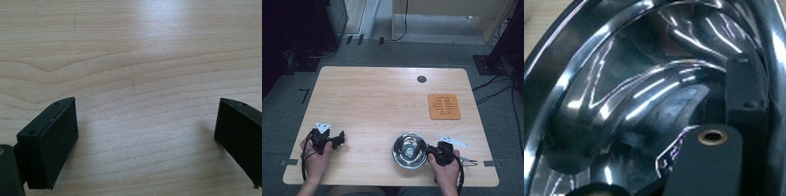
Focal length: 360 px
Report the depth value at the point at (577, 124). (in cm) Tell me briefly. 19.0 centimetres, roughly.
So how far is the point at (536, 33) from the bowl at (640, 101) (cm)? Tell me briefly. Around 20.7 centimetres, point to point.
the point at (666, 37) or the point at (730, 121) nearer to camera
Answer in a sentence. The point at (730, 121) is closest.
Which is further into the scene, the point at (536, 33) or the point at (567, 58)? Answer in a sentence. That would be the point at (536, 33).
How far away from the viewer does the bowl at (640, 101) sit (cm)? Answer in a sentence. It's roughly 17.9 centimetres from the lens.
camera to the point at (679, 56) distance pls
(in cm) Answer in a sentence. The depth is 16.9 centimetres.
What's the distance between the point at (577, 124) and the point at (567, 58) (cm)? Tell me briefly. Around 3.3 centimetres.
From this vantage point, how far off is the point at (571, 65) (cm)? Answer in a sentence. The point at (571, 65) sits about 19.2 centimetres away.
